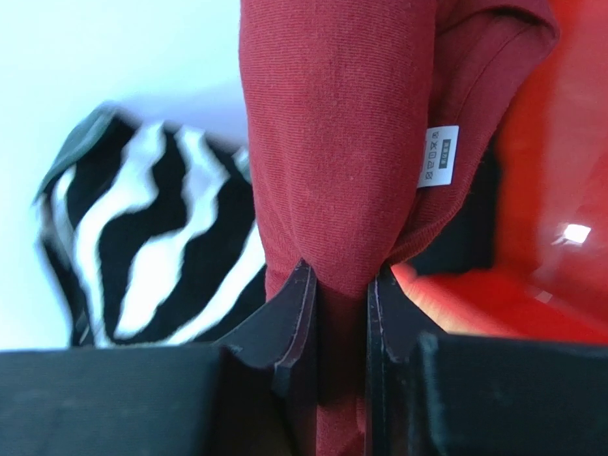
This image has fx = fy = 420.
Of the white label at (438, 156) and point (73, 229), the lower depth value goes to the white label at (438, 156).
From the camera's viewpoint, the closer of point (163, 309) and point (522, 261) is point (522, 261).
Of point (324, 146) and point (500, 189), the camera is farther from point (500, 189).
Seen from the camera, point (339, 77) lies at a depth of 10.8 cm.
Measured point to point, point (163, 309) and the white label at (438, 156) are 42.6 cm apart.
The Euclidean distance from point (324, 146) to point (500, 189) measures 27.8 cm.
